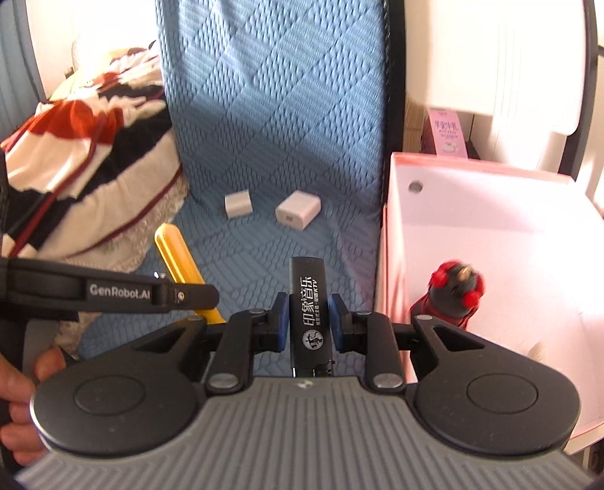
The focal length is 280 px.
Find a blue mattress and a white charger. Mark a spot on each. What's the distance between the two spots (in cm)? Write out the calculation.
Blue mattress: pixel (275, 91), depth ≈ 33.8 cm
White charger: pixel (298, 210), depth ≈ 39.3 cm
Gap across the image ≈ 16.2 cm
Depth gap = 39.3 - 33.8 = 5.5 cm
Straight-line distance = √(gap across the image² + depth gap²) = √(16.2² + 5.5²) = 17.1 cm
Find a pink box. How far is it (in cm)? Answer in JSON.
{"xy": [441, 137], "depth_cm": 102.6}
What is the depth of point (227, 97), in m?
0.357
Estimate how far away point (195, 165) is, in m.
0.439
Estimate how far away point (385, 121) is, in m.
0.319
